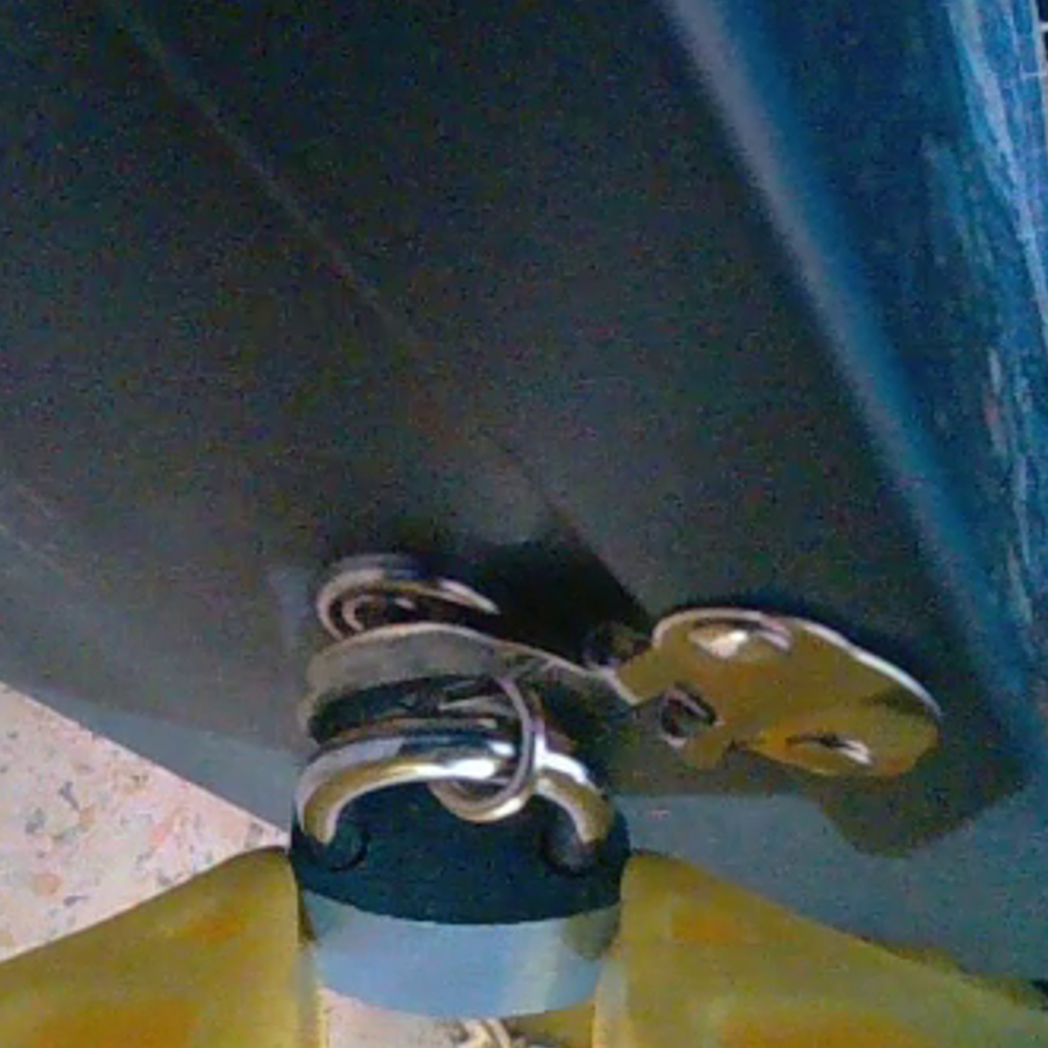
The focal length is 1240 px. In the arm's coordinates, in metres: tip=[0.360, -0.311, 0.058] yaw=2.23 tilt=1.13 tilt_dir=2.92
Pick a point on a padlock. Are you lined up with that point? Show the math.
Padlock: at (438, 938)
Where the gripper would land if it went straight down: (55, 870)
Error right in the picture ≈ -0.012 m, after correcting for the viewing angle (in raw pixels, the point is right of the landing spot)
Error up in the picture ≈ 0.003 m
Picture right, in the arm's axes = (cos(yaw), sin(yaw)) = (cos(2.23), sin(2.23)) = (-0.612, 0.790)
Picture up, in the arm's axes = (-sin(yaw), cos(yaw)) = (-0.790, -0.612)
Move = error right · picture right + error up · picture up = -0.012 · (-0.612, 0.790) + 0.003 · (-0.790, -0.612) = (0.005, -0.011) m
Target = tip + move = (0.360, -0.311) + (0.005, -0.011) = (0.365, -0.322) m
Distance to move = √(0.005² + (-0.011)²) = 0.012 m
Lined up (within 0.02 m)? 0.012 < 0.02, so yes
